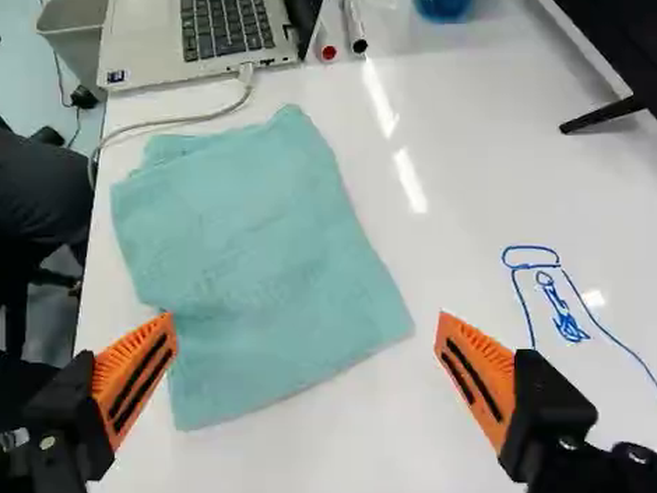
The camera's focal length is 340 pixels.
Operator: Is the width of the green towel above 20 inches? Yes or no?
Robot: no
Operator: Along the viewing direction, how far away is the grey bin? (in inches) No need to be exact.
Robot: 49 inches
Operator: So how far away from us is the laptop in this picture? (in inches) No need to be exact.
Robot: 16 inches
